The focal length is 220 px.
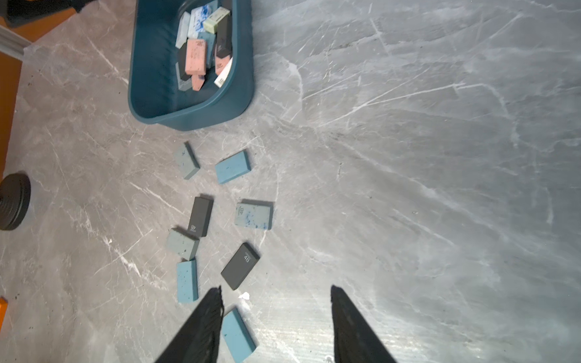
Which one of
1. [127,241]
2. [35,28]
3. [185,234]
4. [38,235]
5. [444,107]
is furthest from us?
[35,28]

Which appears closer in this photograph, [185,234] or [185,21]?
[185,234]

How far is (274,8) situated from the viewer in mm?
299

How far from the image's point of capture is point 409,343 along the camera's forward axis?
0.672 feet

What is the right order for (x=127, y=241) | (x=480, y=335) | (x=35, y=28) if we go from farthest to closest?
(x=35, y=28) > (x=127, y=241) > (x=480, y=335)

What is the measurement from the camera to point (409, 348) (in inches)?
8.05

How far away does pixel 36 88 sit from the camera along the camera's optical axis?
1.591ft

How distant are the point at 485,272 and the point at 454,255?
23mm

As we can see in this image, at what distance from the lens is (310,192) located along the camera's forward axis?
249mm

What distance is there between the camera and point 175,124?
0.27 meters

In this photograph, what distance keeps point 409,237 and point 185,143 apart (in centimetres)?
29.2

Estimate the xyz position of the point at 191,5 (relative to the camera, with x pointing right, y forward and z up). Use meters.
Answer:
(-0.164, 0.345, 0.271)

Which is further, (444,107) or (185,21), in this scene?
(185,21)

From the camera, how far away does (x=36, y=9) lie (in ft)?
0.54

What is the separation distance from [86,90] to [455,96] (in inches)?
24.05

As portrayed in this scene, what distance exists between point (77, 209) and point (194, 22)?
36.3 centimetres

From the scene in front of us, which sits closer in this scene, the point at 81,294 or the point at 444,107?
the point at 444,107

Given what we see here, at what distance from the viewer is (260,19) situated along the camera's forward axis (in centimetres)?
30.3

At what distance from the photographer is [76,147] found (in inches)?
15.73

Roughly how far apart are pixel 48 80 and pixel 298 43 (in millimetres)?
609

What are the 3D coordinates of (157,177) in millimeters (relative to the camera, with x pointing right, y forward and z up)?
(-202, 322, 6)

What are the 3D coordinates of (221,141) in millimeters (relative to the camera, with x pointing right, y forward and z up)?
(-95, 296, 51)

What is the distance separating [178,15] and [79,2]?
0.635 feet
